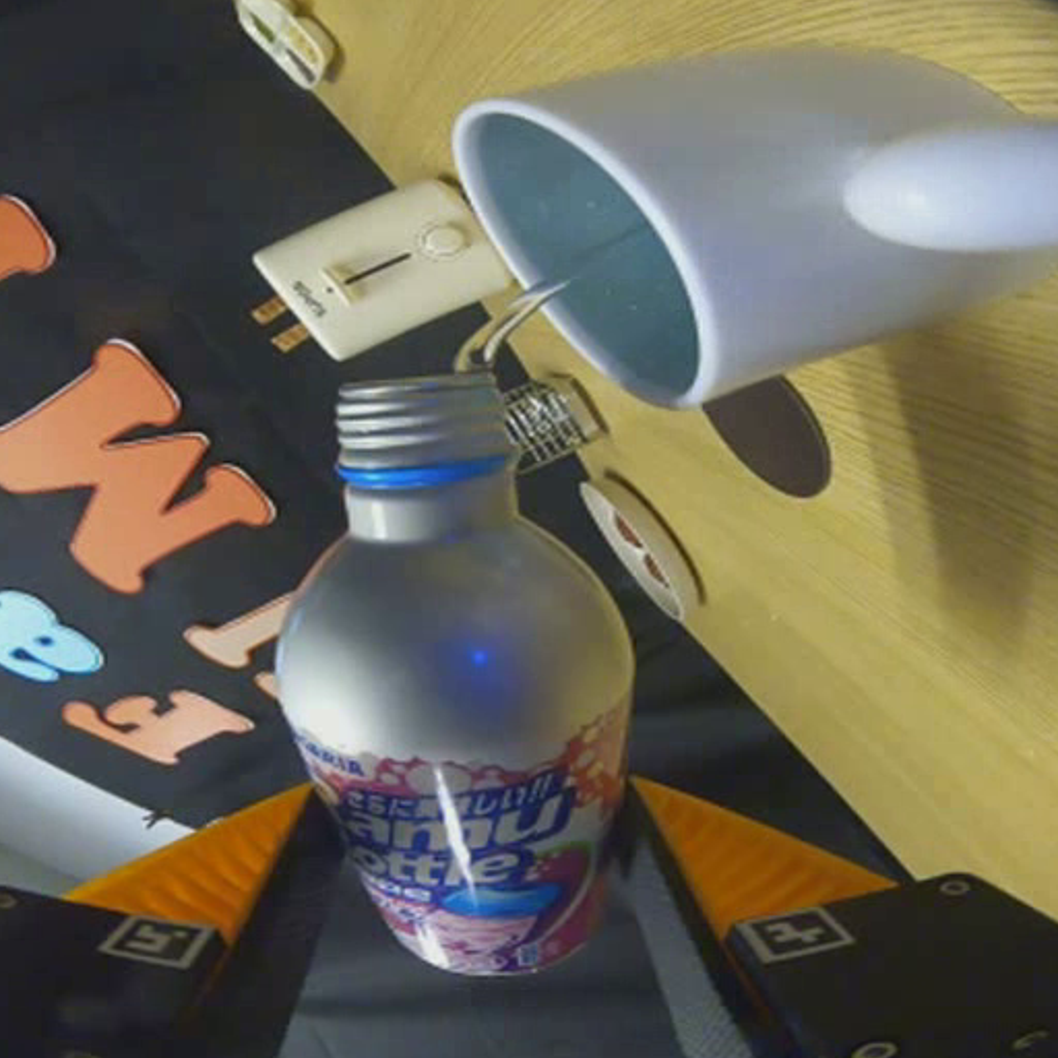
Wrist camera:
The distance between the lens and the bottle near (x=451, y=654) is 10.4 centimeters.
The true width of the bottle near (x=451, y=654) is 6.3 centimeters.
